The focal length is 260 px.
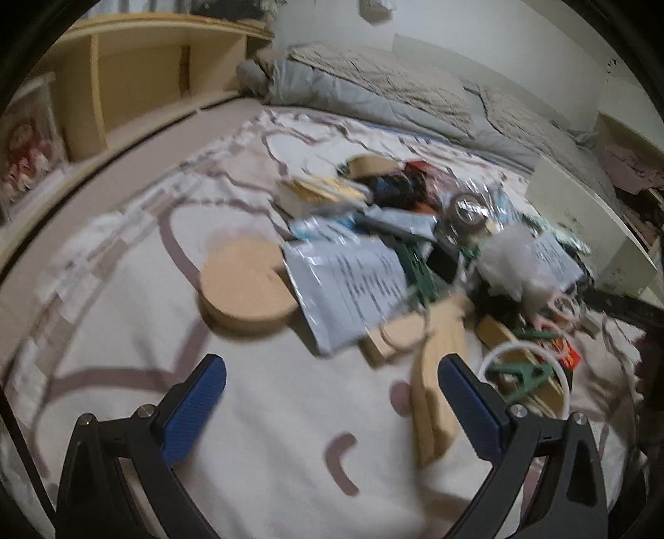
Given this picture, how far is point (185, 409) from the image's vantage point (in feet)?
0.232

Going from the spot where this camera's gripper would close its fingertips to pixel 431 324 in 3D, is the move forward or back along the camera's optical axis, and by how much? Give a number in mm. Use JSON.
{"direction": "forward", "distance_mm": 24}

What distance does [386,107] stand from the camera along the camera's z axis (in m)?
0.664

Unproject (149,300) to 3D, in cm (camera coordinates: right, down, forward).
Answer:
(-11.0, 1.0, 12.7)

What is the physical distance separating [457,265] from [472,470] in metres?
0.140

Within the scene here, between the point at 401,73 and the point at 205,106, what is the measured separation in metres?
0.676

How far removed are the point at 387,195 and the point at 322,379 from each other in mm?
205

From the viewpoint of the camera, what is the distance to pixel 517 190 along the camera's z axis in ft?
1.463

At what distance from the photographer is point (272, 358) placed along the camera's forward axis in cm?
13.1

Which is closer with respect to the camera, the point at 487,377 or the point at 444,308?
the point at 487,377

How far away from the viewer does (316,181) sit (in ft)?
0.756

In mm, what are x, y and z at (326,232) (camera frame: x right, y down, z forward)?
(-2, -39, 191)

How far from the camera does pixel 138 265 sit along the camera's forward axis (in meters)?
0.138

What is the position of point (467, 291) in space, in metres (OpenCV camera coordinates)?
(0.113, 0.006, 0.187)

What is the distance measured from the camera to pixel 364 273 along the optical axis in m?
0.164

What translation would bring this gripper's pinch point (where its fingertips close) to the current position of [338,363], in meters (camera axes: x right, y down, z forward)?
(0.005, 0.009, 0.006)

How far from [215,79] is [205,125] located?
0.532m

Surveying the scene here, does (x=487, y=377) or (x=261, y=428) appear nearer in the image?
(x=261, y=428)

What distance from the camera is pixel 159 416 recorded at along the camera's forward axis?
61mm

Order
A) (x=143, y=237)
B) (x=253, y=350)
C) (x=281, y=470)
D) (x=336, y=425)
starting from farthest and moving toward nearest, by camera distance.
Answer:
(x=143, y=237)
(x=253, y=350)
(x=336, y=425)
(x=281, y=470)

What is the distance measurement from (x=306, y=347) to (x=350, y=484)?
79 mm

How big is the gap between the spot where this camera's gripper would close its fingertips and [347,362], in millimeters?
15

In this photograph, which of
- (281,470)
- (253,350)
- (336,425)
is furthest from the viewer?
(253,350)

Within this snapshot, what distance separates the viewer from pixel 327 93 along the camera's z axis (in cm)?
63.3

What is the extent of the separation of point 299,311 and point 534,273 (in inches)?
7.18

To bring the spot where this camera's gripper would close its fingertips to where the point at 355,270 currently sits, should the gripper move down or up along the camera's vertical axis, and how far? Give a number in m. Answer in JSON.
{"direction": "up", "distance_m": 0.044}
